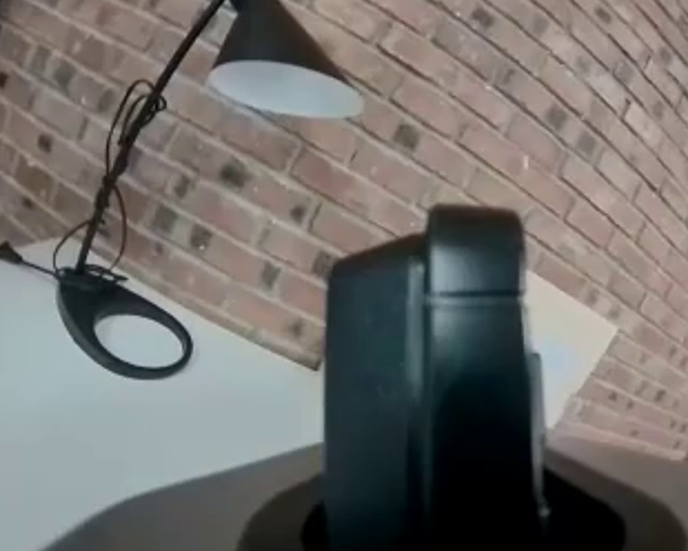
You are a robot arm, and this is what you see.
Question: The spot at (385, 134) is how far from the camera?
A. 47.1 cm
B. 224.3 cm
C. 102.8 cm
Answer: A.

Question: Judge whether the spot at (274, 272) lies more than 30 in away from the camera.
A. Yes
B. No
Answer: B.

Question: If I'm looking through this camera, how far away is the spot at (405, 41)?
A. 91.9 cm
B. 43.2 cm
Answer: B.

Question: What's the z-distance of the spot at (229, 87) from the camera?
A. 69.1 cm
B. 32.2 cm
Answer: B.

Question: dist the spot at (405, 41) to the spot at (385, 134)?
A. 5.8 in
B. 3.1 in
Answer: A.

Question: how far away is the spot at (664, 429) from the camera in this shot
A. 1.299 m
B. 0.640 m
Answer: B.

